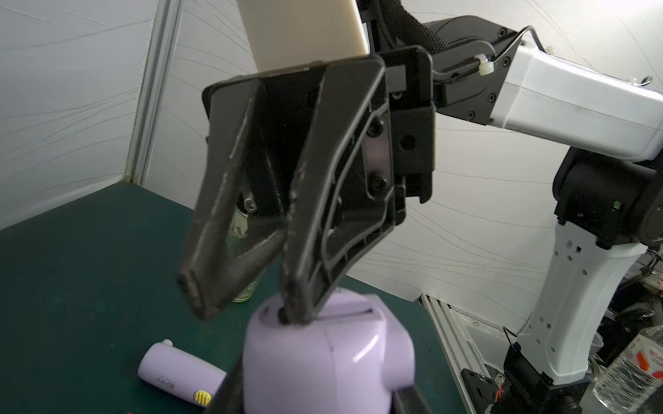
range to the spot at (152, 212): 64.2 cm
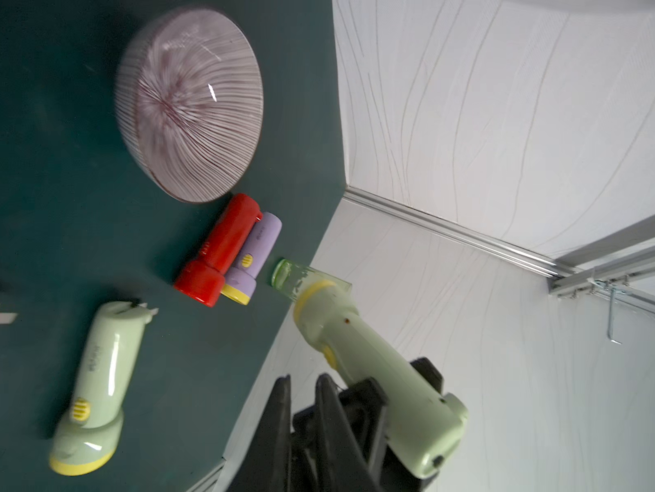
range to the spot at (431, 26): 36.4 cm
